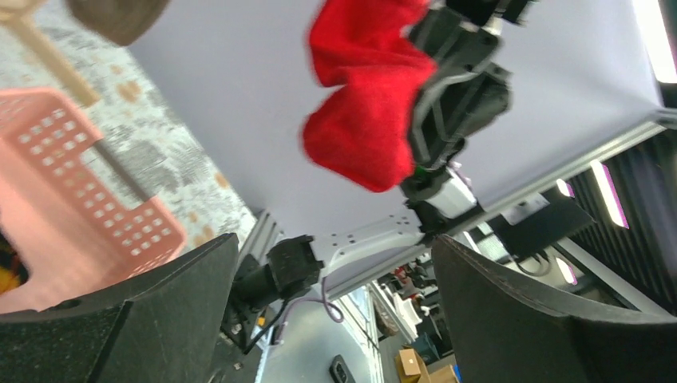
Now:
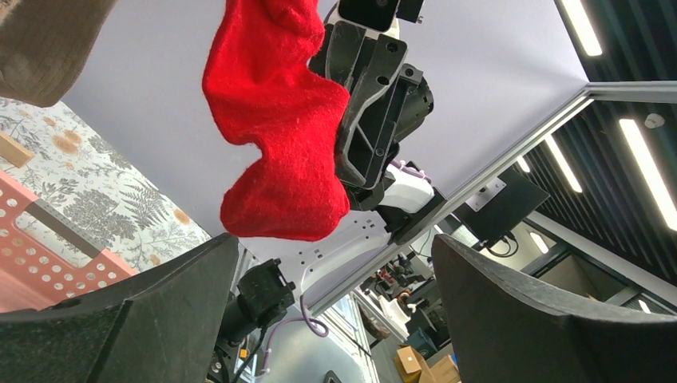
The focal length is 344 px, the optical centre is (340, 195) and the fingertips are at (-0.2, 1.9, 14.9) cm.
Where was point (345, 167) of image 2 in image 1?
[414, 136]
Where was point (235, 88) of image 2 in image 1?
[333, 42]
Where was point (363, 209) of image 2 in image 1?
[411, 200]
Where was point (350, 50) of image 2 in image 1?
[445, 34]
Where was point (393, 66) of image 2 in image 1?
[482, 56]
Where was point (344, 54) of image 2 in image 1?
[439, 37]
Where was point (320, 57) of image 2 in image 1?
[414, 34]
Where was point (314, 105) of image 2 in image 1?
[401, 64]
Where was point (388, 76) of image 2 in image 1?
[474, 65]
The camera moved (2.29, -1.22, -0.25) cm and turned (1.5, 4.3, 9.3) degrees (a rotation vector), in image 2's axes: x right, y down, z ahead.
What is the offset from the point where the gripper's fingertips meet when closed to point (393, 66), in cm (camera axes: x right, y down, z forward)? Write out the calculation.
In image 1: (482, 56)
Lens distortion: small
With the camera's turn undone = (482, 56) rotated by (-1.5, -4.3, -9.3) degrees = (429, 51)
Parallax in x = 429 - 393 = 36 px
Pixels from centre = 429 - 340 = 89 px
Depth = (focal length · move right - pixels from centre · move ahead) / parallax = (344 · 2.29 - 89 · (-0.25)) / 36 = (787.76 - (-22.25)) / 36 = 810.01 / 36 = 22.5 cm
Right of the camera = (x - centre x) · depth / focal length = (393 - 340) · 22.5 / 344 = 3.5 cm
Down from the camera = (y - centre y) · depth / focal length = (66 - 195) · 22.5 / 344 = -8.4 cm
From the fingertips = (right, down, depth) - fingertips = (3.5, -8.4, 22.5) - (-0.2, 1.9, 14.9) = (3.7, -10.3, 7.6) cm
Is that point where the fingertips would close? no
